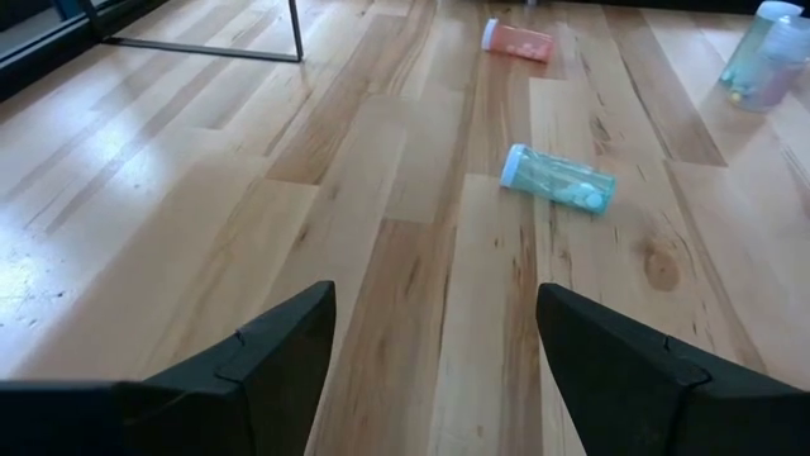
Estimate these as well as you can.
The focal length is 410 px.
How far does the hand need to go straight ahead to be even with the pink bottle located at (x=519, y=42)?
12.5 inches
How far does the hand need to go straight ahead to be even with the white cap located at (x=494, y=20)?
12.8 inches
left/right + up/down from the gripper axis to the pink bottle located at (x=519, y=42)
3.6 inches to the right, 3.6 inches up
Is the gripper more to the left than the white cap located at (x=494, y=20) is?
yes
